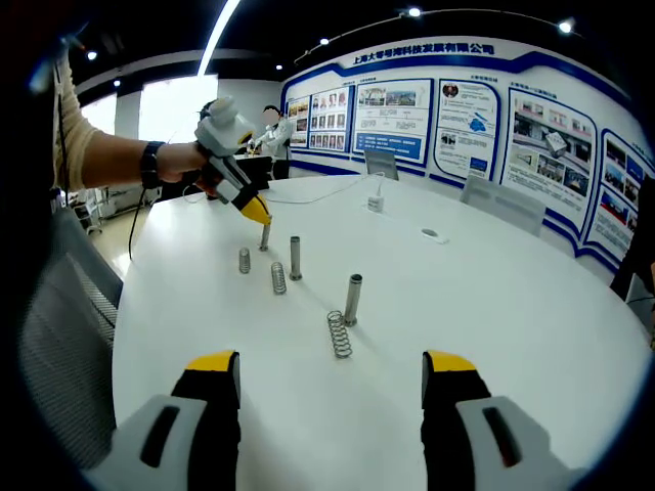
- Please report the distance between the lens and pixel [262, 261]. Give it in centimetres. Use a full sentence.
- Relative to the camera, pixel [262, 261] sits at a depth of 31.0 cm.
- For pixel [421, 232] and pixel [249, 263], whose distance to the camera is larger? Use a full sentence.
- Comparing pixel [249, 263] and pixel [421, 232], the more distant object is pixel [421, 232].
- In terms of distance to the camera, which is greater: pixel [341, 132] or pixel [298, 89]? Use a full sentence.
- As for pixel [341, 132] and pixel [298, 89], the farther away is pixel [298, 89].
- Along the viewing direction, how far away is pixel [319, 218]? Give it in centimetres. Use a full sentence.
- Pixel [319, 218] appears at a camera distance of 48.7 cm.
